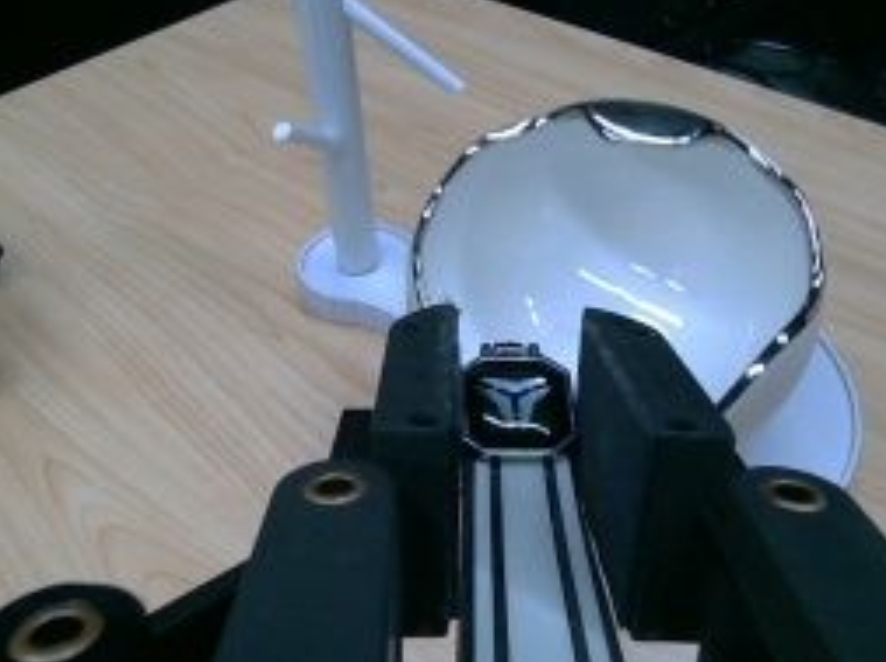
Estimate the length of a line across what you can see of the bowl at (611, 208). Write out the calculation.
Real size ≈ 13.1 cm
Opposite edges: (435, 191), (821, 305)
Size in the image = √((821 - 435)² + (305 - 191)²) = 402 px
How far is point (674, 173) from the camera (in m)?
0.284
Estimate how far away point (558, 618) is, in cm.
7.8
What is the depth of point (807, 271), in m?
0.233
